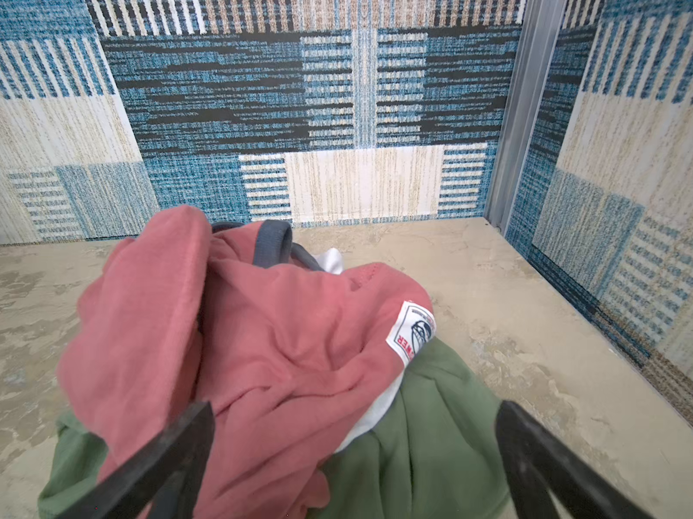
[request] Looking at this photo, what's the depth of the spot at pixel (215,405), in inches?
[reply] 5.2
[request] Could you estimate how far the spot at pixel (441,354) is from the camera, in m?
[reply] 0.194
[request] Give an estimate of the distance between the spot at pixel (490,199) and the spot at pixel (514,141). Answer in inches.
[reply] 3.6
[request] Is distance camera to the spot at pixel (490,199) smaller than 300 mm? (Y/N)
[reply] N
